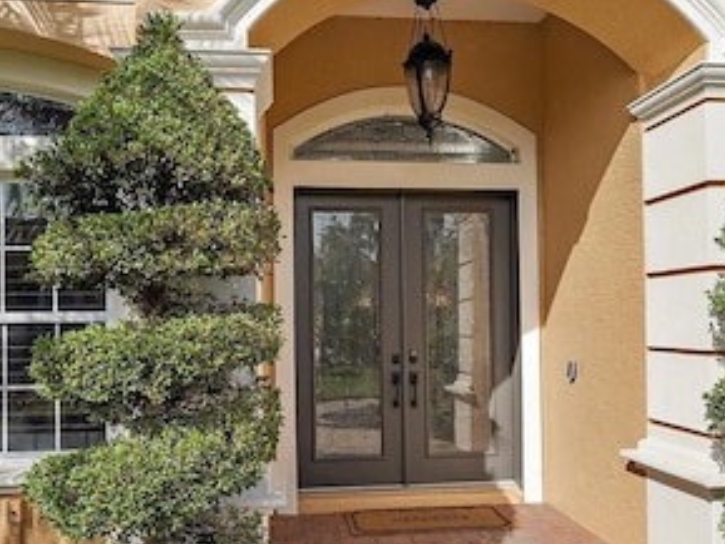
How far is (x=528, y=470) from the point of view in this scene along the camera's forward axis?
669 cm

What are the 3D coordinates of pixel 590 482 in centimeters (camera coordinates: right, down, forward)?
(177, 164, 573)

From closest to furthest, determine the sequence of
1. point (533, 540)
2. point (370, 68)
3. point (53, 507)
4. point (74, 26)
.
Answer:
1. point (53, 507)
2. point (74, 26)
3. point (533, 540)
4. point (370, 68)

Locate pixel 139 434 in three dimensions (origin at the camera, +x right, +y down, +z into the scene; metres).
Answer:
(-0.99, 0.73, 3.25)

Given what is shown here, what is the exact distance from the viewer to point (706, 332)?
4.23 metres

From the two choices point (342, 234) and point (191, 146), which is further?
point (342, 234)

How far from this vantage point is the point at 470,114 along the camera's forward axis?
6809mm

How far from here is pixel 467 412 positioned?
6929mm

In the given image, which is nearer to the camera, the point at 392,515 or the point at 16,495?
the point at 16,495

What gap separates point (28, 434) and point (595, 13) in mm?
4626

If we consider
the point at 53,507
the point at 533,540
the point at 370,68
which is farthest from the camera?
the point at 370,68

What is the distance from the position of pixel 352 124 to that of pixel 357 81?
37 centimetres

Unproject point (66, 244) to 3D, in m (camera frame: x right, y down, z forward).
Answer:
(-1.26, -0.11, 3.18)

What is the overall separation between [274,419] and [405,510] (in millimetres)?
3348

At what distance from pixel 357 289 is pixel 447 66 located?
2146mm

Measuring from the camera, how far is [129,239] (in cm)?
316

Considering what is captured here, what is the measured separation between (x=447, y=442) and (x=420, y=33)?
3.72m

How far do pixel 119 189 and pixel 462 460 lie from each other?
4596mm

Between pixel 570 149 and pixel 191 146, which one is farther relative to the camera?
pixel 570 149

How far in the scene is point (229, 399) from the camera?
3.36 m

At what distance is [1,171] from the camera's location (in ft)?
16.1

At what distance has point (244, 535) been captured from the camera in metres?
3.37

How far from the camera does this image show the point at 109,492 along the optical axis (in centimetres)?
294
